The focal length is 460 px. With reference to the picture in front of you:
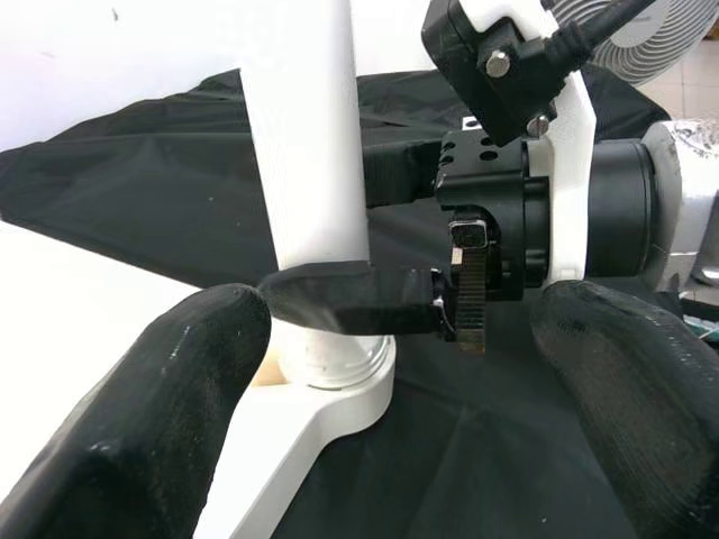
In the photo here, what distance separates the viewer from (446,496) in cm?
20.9

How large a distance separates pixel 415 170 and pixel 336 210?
0.042 m

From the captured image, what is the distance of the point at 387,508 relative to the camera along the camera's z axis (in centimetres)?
20.9

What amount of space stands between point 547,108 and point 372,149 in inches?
3.07

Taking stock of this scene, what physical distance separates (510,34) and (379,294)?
7.9cm

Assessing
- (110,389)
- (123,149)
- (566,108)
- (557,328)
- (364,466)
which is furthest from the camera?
(123,149)

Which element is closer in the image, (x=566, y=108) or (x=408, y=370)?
(x=566, y=108)

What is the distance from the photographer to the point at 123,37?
0.563 metres

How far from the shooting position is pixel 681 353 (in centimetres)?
6.5

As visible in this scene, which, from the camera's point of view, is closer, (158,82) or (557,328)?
(557,328)

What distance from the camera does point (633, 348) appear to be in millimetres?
71

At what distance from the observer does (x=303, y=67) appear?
0.146 meters

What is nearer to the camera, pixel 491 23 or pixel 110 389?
pixel 110 389

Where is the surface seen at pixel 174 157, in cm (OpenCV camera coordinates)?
(-19.8, -11.6, 47.9)

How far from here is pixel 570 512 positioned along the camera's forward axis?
19.7 centimetres

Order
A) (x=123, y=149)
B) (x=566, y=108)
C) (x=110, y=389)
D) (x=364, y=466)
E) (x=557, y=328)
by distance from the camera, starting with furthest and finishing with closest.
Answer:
(x=123, y=149) > (x=364, y=466) > (x=566, y=108) > (x=557, y=328) > (x=110, y=389)

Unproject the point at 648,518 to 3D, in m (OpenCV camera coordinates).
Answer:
(0.041, 0.036, 0.065)

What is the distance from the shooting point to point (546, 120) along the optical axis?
4.87 inches

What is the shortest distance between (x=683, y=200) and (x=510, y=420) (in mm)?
144

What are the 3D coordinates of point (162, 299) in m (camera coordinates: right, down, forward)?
(-0.132, 0.020, 0.301)

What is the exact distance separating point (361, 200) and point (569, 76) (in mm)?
80

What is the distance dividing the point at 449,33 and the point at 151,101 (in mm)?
577

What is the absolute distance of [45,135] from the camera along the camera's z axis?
1.690 ft
